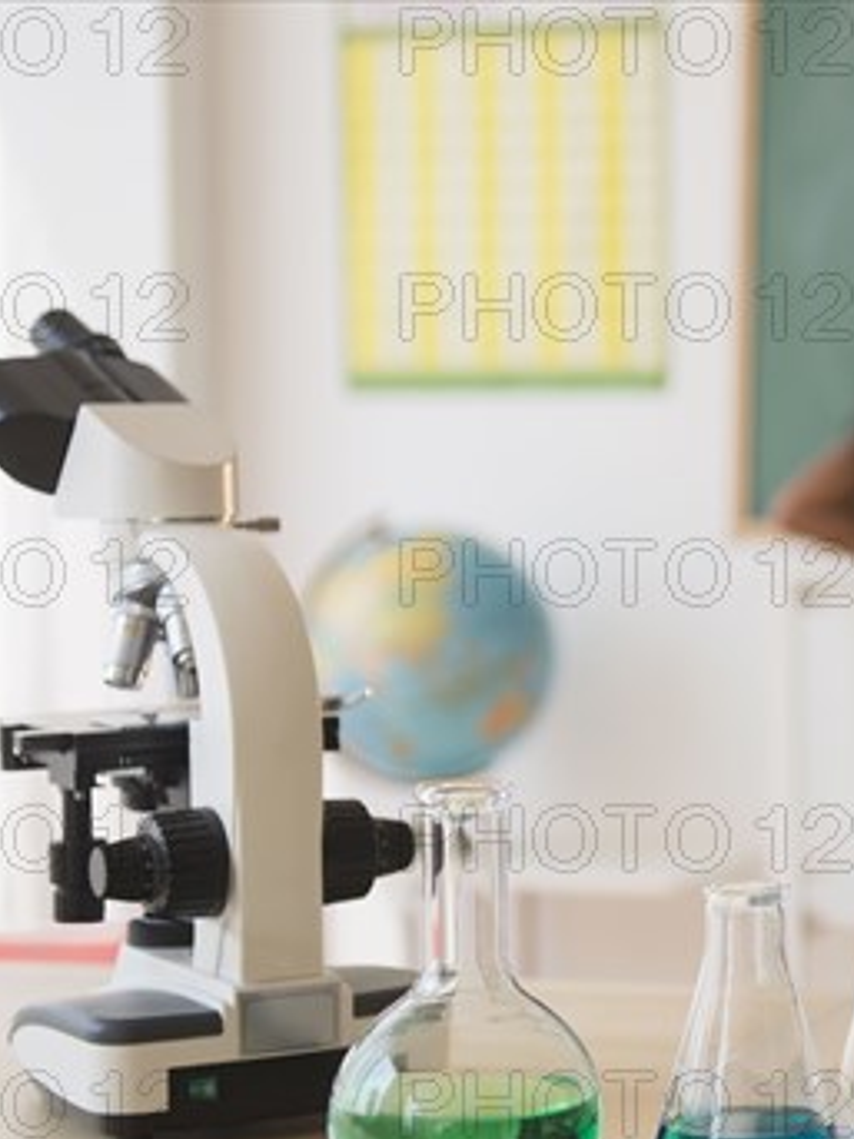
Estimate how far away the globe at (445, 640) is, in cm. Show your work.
Endpoints: (429, 527), (429, 781)
Real span ≈ 20.9 cm
Span in pixels = 781 - 527 = 254 px
Focal length ≈ 4260 px
Depth = focal length · real span / span in pixels = 4260 · 20.9 / 254 = 350.5 cm
